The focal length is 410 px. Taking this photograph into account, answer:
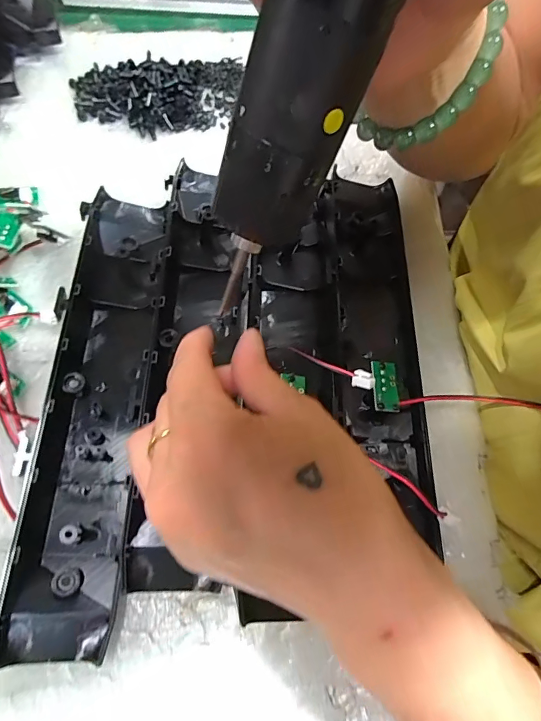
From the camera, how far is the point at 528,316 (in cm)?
18.7

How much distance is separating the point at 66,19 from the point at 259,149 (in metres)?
0.413

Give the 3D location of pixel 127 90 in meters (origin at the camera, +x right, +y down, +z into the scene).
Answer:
(-0.114, -0.213, 0.342)

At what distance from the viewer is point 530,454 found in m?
0.222

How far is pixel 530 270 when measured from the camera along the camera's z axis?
0.177 metres

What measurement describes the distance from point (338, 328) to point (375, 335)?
0.98 inches

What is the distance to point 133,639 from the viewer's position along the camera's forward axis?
0.194 metres

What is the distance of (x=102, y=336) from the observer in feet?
0.863

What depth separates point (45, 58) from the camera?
37.2cm

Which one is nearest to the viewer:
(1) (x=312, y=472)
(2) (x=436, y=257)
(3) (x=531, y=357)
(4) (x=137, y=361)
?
(1) (x=312, y=472)

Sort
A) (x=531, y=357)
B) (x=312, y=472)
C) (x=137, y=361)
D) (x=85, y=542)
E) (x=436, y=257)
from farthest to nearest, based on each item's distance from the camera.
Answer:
(x=436, y=257) → (x=137, y=361) → (x=85, y=542) → (x=531, y=357) → (x=312, y=472)

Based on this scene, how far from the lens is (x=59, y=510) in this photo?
0.712 feet

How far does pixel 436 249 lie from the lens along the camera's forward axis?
301mm

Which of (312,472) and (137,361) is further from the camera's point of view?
(137,361)

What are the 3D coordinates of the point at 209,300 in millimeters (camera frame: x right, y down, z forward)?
(-40, -38, 275)

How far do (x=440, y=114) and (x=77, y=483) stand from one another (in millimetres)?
256

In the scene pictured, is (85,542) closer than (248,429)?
No

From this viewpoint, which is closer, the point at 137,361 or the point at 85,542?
the point at 85,542

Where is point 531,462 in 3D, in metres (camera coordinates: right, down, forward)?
(0.145, 0.058, 0.221)

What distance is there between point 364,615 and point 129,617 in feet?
0.455

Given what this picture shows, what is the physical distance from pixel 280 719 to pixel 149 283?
0.298 metres

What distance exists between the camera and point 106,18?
1.372 feet

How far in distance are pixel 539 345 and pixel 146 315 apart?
0.217 meters
